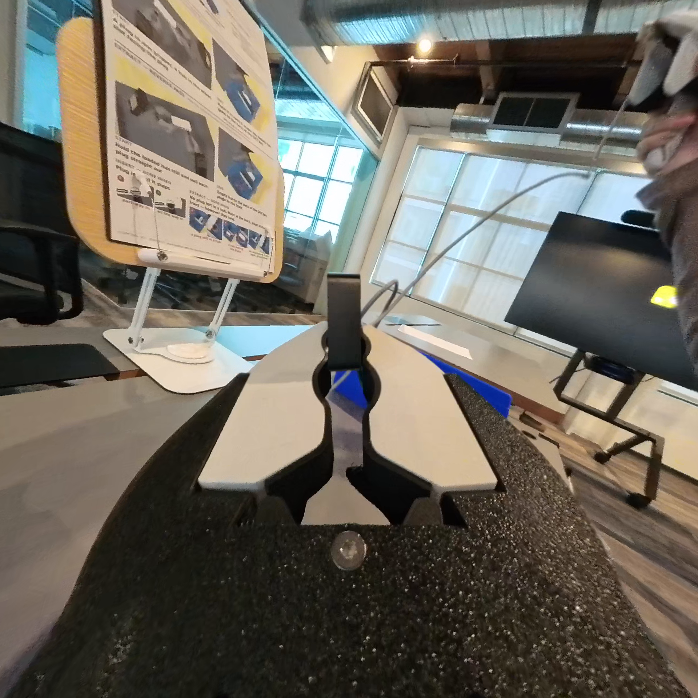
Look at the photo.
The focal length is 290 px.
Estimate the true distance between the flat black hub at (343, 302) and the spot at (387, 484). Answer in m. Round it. 0.05
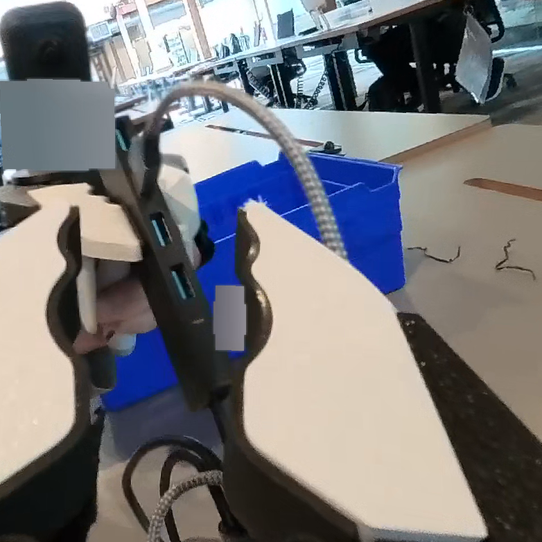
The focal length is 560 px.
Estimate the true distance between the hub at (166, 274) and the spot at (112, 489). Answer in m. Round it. 0.23
